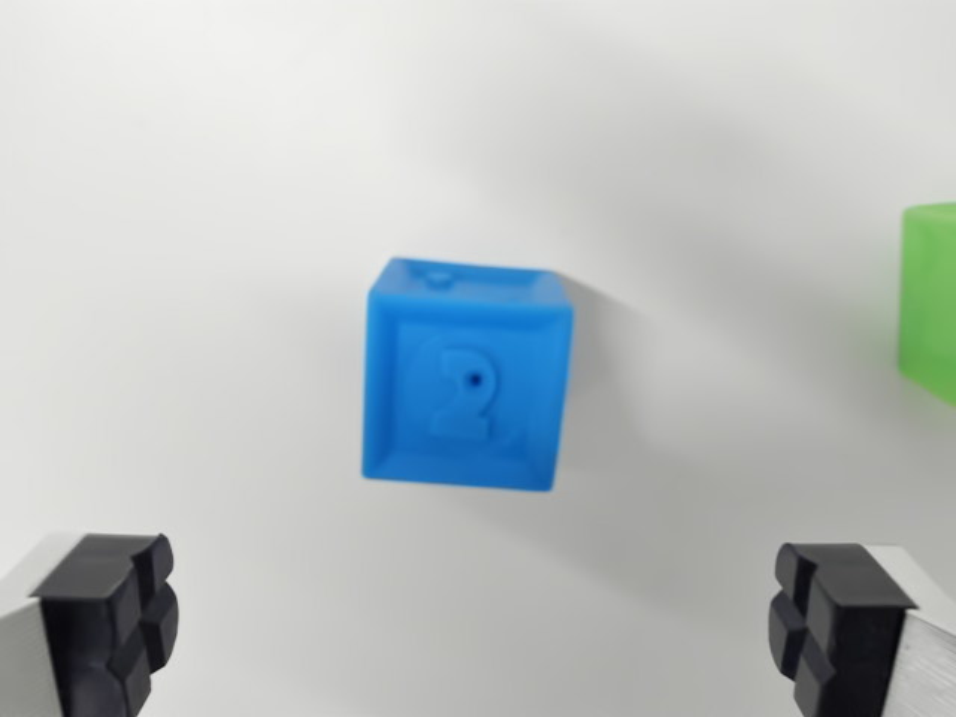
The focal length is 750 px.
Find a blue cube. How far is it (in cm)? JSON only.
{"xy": [469, 342], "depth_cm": 19.8}
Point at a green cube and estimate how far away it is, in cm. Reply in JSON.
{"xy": [928, 306], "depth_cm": 22.9}
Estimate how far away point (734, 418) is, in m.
0.256
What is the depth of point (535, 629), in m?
0.279
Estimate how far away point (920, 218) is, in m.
0.228
